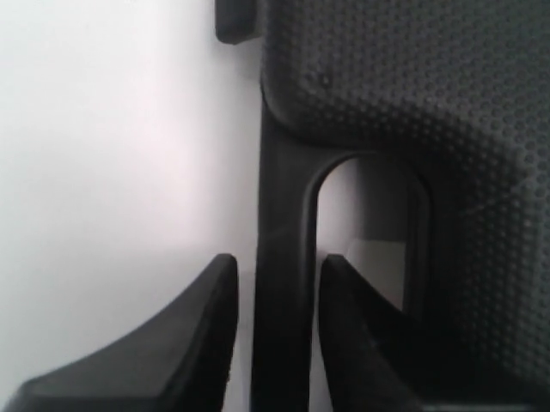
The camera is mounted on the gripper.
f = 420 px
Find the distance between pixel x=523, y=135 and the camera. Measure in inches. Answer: 2.8
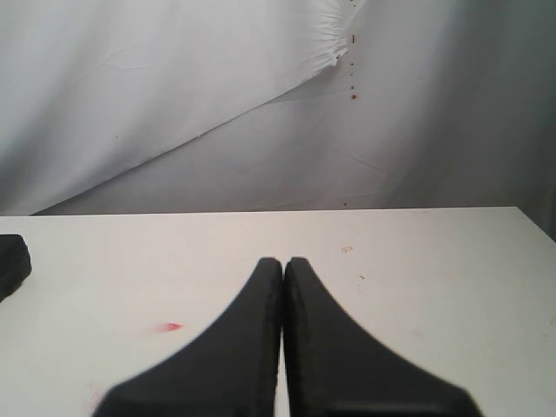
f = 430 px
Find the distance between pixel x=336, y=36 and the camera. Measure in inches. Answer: 33.4
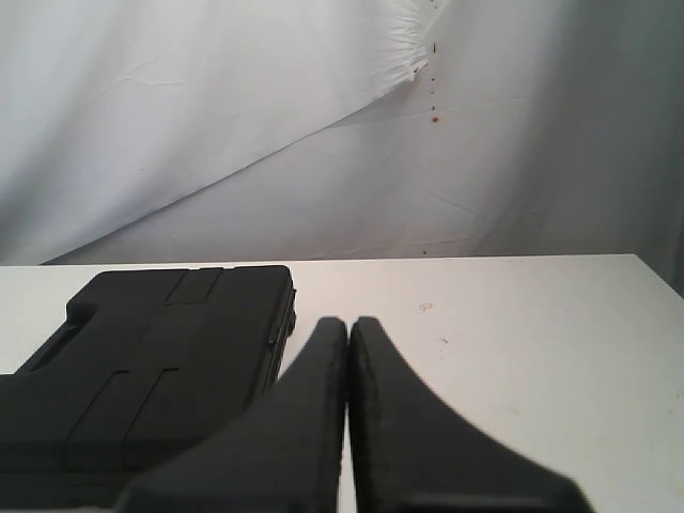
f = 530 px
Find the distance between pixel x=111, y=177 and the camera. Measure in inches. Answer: 37.3
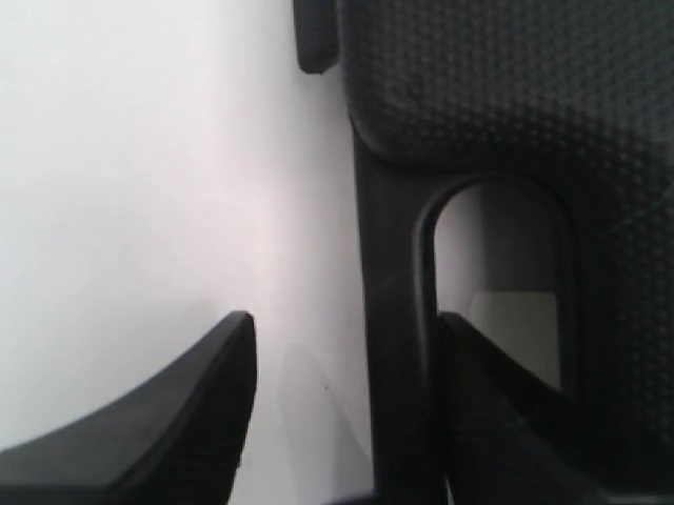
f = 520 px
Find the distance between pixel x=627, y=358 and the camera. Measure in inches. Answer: 3.0
